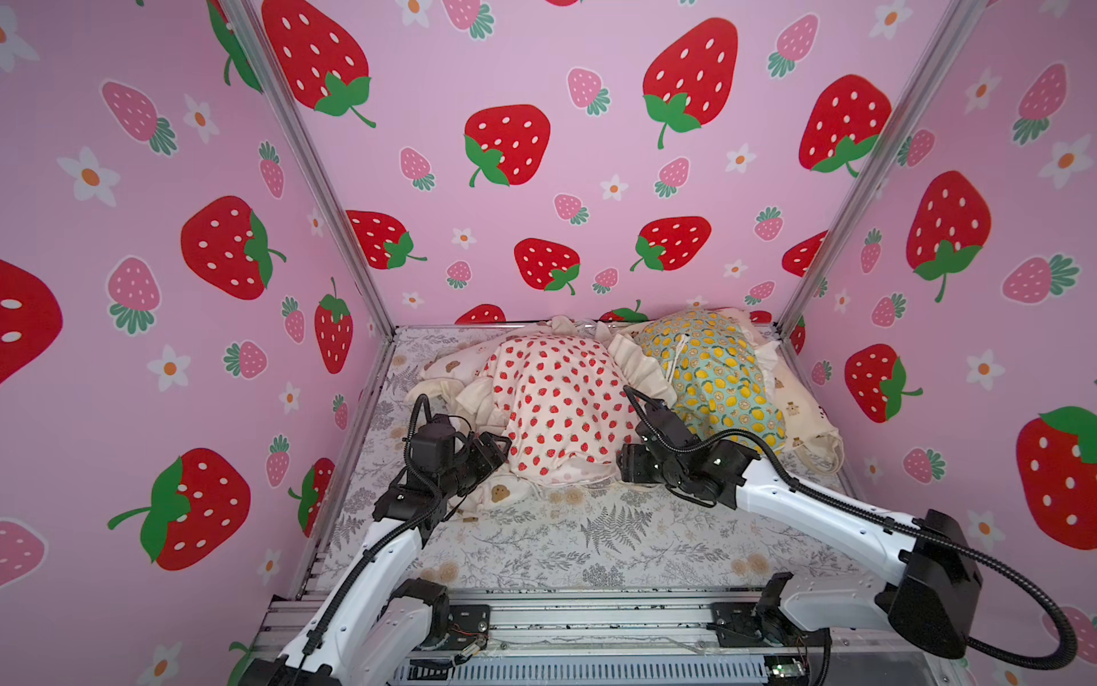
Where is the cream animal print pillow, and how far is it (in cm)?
(809, 431), 93.3 cm
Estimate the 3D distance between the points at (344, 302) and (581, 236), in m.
0.618
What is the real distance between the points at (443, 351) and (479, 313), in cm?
17.3
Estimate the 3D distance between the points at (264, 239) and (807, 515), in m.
0.975
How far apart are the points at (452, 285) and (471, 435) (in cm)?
63.0
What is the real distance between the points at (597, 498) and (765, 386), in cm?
42.8
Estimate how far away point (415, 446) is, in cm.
61.6
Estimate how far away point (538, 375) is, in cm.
87.4
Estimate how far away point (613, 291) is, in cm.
120.1
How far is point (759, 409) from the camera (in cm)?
81.6
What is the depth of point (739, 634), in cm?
74.3
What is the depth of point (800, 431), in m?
0.937
